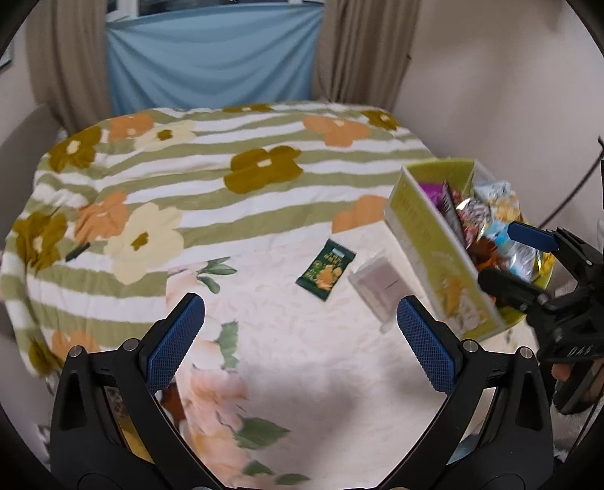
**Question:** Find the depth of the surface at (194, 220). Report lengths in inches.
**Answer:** around 26.4 inches

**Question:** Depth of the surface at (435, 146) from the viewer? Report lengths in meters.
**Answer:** around 1.159 meters

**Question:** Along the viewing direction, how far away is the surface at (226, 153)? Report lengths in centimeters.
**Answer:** around 83.8 centimeters

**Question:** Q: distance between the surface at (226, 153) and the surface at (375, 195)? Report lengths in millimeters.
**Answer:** around 588 millimeters

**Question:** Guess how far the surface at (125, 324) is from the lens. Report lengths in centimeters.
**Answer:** around 46.3 centimeters

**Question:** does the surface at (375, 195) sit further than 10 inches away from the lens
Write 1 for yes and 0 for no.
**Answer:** 1

